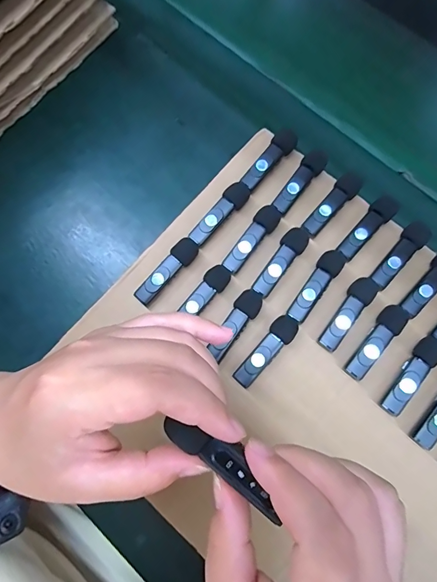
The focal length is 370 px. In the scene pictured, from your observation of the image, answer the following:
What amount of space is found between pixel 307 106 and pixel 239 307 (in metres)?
0.229

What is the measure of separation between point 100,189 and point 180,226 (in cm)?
9.9

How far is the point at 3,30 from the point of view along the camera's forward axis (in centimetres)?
31.8

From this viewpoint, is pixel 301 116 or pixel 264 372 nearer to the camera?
pixel 264 372

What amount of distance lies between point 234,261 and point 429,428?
7.44 inches

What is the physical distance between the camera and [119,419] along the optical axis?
0.144 meters

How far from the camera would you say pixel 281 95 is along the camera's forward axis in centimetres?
38.4

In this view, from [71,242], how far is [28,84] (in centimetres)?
16.4

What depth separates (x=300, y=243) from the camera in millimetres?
304

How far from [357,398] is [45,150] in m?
0.370

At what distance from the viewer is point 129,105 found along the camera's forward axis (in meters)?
0.377

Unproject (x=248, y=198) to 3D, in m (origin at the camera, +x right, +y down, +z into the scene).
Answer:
(0.026, -0.080, 0.323)

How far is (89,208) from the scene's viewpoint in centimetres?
36.3

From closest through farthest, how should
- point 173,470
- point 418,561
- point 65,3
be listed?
1. point 173,470
2. point 418,561
3. point 65,3

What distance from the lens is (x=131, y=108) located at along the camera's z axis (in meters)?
0.377

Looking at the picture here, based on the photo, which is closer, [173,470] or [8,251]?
[173,470]

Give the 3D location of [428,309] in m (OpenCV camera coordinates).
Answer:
(0.165, 0.015, 0.295)

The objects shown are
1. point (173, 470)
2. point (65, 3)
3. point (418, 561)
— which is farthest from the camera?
point (65, 3)

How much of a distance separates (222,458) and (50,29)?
1.316 ft

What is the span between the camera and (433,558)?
264 millimetres

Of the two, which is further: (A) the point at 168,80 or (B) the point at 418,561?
(A) the point at 168,80

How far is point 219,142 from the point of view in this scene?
380mm

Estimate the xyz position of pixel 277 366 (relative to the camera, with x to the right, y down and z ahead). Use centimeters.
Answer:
(4.7, 6.0, 29.8)
